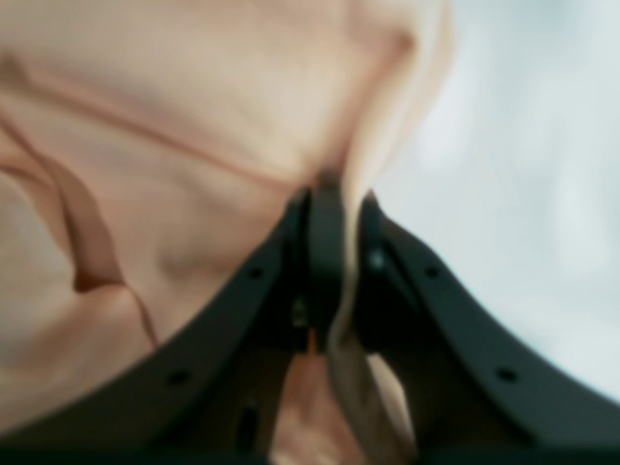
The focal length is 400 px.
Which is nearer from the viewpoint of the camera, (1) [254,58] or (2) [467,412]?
(2) [467,412]

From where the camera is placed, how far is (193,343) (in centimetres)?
6.7

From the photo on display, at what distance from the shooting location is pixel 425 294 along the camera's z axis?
0.245ft

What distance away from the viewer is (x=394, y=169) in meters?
0.123

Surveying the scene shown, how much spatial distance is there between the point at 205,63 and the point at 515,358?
0.124m

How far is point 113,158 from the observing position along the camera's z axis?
141 millimetres

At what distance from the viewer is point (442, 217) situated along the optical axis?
120mm

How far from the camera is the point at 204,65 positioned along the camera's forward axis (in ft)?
0.435

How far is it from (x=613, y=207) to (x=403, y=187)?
6.4 cm

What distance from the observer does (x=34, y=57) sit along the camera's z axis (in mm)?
142

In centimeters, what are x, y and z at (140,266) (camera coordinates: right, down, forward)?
(-5.8, 1.2, 14.2)

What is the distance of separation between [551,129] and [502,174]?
21 millimetres

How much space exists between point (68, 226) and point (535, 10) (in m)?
0.174

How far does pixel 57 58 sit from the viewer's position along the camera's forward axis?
141 millimetres

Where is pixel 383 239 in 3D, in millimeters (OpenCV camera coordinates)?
(18, 2, 93)

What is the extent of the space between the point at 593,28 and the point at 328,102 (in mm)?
86

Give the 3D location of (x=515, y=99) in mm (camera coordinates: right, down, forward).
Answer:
(62, -40, 115)

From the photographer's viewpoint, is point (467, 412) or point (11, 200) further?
point (11, 200)

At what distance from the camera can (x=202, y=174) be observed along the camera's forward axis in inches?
5.32

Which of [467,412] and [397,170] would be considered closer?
[467,412]

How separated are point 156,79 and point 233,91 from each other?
2.7 cm
